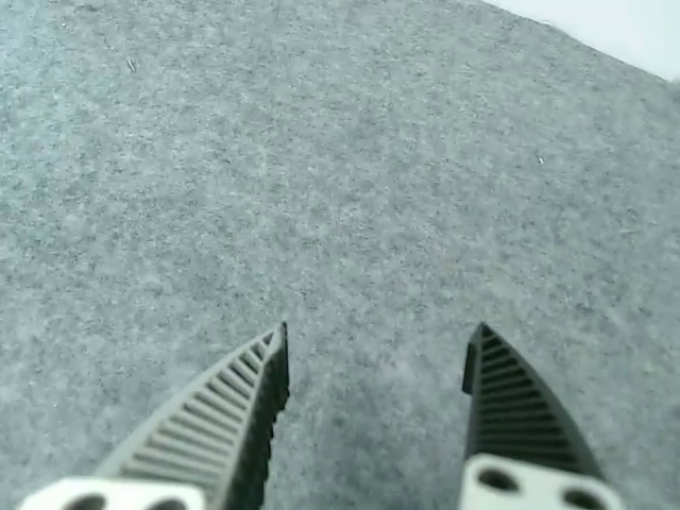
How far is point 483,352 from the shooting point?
0.365ft

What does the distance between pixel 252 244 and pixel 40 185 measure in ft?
0.34

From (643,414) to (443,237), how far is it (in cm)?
11.2

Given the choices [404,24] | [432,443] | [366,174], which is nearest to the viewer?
[432,443]

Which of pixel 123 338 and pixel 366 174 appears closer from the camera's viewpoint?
pixel 123 338

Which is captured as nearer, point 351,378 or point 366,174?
point 351,378

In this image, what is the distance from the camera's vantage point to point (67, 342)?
0.19 m

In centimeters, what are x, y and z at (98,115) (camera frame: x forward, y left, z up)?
(25.4, 12.7, 7.5)

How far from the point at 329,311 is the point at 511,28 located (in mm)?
268

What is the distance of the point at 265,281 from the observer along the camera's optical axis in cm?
21.1

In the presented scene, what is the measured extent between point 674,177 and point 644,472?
17.7 cm

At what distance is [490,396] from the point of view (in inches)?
3.79

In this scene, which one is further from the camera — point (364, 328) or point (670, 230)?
point (670, 230)

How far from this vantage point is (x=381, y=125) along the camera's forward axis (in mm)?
276

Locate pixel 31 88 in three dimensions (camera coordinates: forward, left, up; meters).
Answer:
(0.259, 0.166, 0.091)

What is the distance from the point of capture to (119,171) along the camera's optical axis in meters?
0.24

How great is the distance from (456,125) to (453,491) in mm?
196

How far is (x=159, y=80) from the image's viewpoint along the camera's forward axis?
274 mm

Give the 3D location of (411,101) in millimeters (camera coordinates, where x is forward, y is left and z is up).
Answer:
(291, -44, 94)

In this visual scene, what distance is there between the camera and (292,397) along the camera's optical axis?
188 millimetres

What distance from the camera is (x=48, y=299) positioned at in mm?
198

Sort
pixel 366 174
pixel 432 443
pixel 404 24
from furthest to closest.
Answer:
pixel 404 24
pixel 366 174
pixel 432 443

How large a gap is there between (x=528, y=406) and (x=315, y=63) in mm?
258
